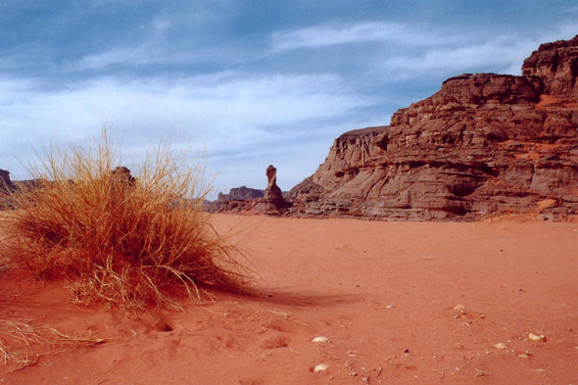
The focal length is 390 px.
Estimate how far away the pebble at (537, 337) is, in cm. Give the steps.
Endpoints: (527, 336), (546, 339)
Actual size ≈ 11.8 cm
Apparent size = √((546 - 527)² + (339 - 336)²) = 19 px
Distance = focal length · actual size / apparent size = 390 · 11.8 / 19 = 242.2 cm
